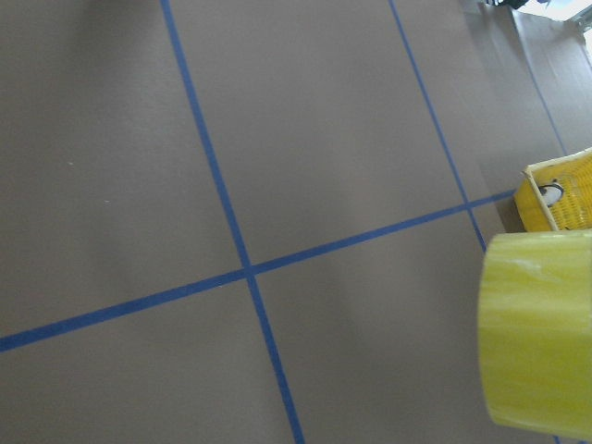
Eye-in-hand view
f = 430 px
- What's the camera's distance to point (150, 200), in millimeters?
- 397mm from the camera.
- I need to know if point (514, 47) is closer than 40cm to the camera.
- no
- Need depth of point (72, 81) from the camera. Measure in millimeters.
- I'd estimate 389mm.
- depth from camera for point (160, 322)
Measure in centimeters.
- Its depth is about 37.1cm.
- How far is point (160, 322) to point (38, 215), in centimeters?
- That's roughly 13.2cm.
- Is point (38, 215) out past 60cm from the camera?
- no
